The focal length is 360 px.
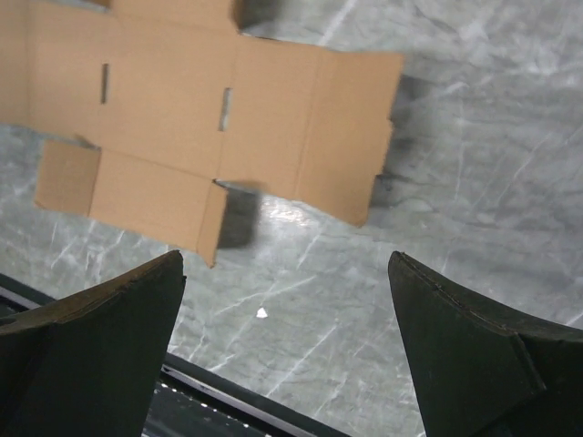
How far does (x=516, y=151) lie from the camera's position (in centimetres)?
20.6

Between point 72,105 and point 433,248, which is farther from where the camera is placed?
point 72,105

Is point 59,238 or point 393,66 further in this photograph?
point 59,238

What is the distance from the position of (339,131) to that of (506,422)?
0.18 meters

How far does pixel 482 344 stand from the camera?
7.4 centimetres

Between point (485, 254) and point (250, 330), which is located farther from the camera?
point (250, 330)

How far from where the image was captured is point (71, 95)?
28.9 cm

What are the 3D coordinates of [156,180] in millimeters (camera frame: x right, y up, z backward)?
(-111, 28, -279)

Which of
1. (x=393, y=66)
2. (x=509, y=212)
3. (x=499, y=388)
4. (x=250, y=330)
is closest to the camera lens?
(x=499, y=388)

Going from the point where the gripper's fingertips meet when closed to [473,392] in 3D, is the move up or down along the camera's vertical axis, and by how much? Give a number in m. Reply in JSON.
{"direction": "down", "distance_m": 0.021}

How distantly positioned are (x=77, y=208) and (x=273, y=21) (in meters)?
0.21

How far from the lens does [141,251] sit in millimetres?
300

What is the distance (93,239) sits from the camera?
313 millimetres

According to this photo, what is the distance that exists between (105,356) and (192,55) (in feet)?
0.73

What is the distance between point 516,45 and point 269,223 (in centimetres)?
18.5

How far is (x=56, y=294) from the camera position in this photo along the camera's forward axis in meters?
0.34

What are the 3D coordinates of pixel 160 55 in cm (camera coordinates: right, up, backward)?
(-10.0, 11.7, -25.9)

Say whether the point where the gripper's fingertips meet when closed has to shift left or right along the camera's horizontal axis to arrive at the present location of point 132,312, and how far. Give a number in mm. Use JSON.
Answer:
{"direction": "left", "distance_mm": 43}

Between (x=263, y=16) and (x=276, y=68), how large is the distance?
34 millimetres

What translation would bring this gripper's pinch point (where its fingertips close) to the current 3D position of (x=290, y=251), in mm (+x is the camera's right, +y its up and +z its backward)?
(-1, -7, -111)

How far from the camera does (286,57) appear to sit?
23.4 cm

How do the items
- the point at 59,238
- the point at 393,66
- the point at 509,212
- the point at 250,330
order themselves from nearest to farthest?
1. the point at 393,66
2. the point at 509,212
3. the point at 250,330
4. the point at 59,238

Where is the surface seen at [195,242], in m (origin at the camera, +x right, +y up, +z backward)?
(-0.079, -0.020, -0.275)

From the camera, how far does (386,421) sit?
0.871 feet

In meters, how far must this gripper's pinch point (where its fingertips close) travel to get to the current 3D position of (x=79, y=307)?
0.08

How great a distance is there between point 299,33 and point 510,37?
12.3 cm

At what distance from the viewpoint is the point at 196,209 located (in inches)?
10.70
